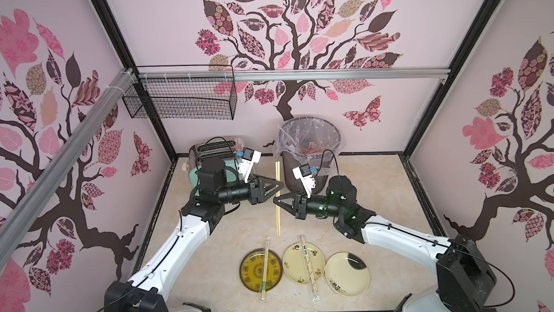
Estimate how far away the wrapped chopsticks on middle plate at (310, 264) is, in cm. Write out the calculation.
Endpoints: (302, 236), (317, 292)
Physical size ≈ 19.9 cm
Size in the image = sqrt((317 - 302)^2 + (292 - 236)^2) = 58 px
Focal length ≈ 250 px
Distance = focal length * physical size / size in the image = 250 * 19.9 / 58 = 85.8 cm
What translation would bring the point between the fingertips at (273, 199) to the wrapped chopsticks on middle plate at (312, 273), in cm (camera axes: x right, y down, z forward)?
12.8, 26.4, 12.1
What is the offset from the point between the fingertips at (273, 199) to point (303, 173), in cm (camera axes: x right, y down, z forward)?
8.3, -7.5, -4.7
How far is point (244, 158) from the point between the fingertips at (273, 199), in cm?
15.6
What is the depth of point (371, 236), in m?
0.584
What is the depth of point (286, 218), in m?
1.005
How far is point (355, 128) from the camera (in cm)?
119.1
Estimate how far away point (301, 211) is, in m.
0.663
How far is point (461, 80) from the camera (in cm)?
93.0
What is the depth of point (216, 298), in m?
0.819
